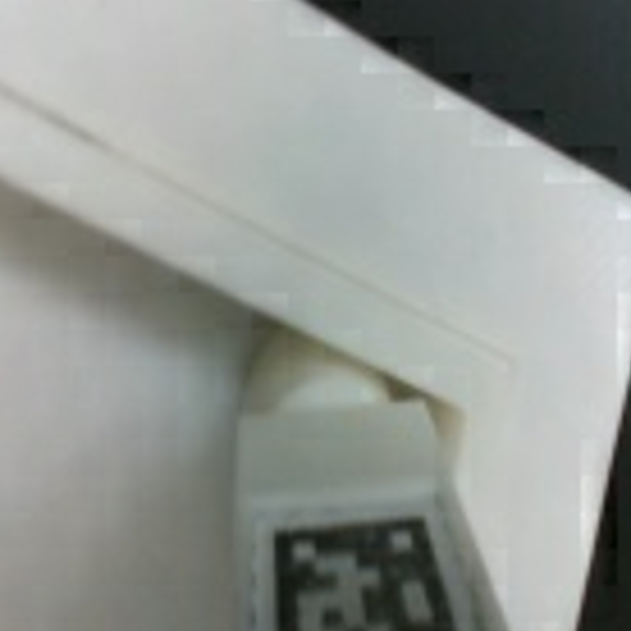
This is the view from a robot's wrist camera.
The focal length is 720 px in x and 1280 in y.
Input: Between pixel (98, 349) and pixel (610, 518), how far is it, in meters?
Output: approximately 0.109 m
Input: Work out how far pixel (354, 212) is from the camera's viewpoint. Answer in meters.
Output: approximately 0.113 m
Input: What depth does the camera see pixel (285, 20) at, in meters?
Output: approximately 0.109 m
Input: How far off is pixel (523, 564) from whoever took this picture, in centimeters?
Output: approximately 12.3 cm
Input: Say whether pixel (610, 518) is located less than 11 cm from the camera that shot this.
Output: no
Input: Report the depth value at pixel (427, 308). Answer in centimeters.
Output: approximately 11.6 cm
